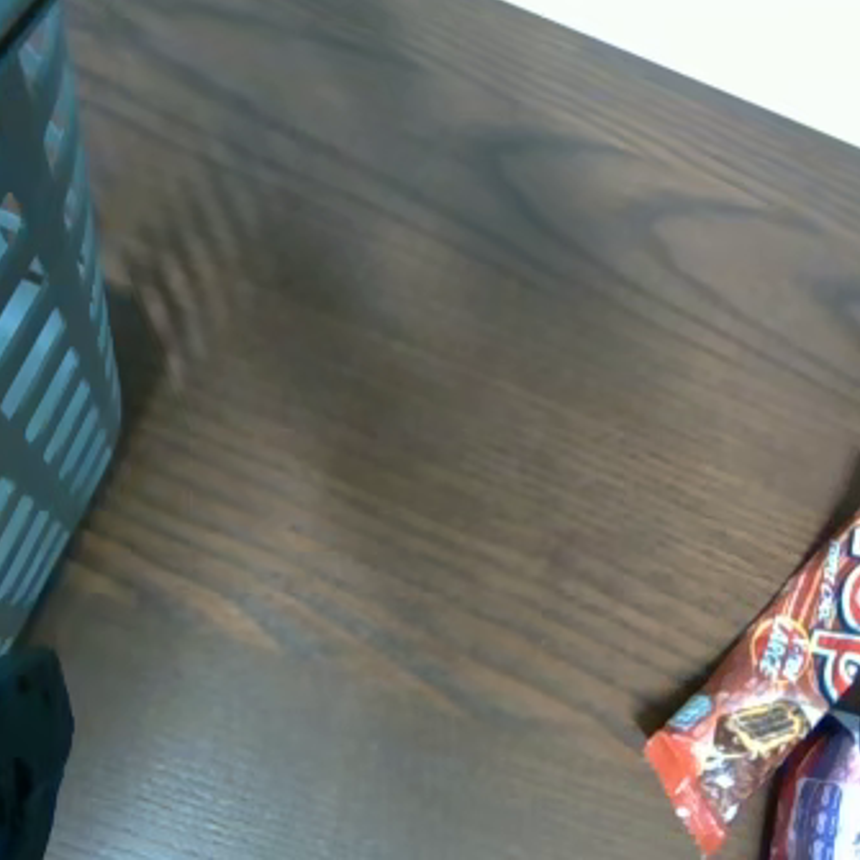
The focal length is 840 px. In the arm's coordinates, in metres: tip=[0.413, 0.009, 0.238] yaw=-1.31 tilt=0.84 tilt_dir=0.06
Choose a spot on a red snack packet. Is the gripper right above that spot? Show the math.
Red snack packet: at (804, 650)
Where the gripper would land: (318, 706)
Error right in the image ≈ 0.198 m
Error up in the image ≈ 0.024 m
Image right, in the arm's axes = (cos(yaw), sin(yaw)) = (cos(-1.31), sin(-1.31)) = (0.258, -0.966)
Image up, in the arm's axes = (-sin(yaw), cos(yaw)) = (0.966, 0.258)
Move = error right · image right + error up · image up = 0.198 · (0.258, -0.966) + 0.024 · (0.966, 0.258) = (0.074, -0.185) m
New position = tip + move = (0.413, 0.009) + (0.074, -0.185) = (0.487, -0.176) m
Distance to move = √(0.074² + (-0.185)²) = 0.199 m
Lined up (within 0.02 m)? 0.199 ≥ 0.02, so no
